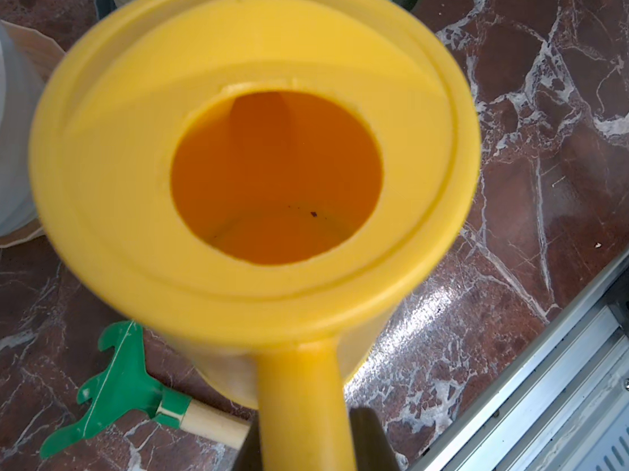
Q: From the camera's point of view, is point [465, 389] more than 130 mm away?
A: yes
Q: From the camera's point of view, is point [540, 67] more than 750 mm away?
A: no
Q: From the camera's point of view, is point [125, 329] more than 170 mm away?
A: yes
Q: From the camera's point of view, is point [424, 37] more than 140 mm away?
A: no
Q: From the camera's point of view, is point [586, 173] more than 180 mm away?
A: yes
Q: From the camera's point of view, is point [363, 419] more than 30 mm away?
A: yes
Q: Determine whether point [78, 84] is positioned at a distance of less than 29 mm from the camera.
A: no
Q: Report the point-to-point distance between point [465, 389] and point [125, 329]. In mm, please.
A: roughly 257 mm
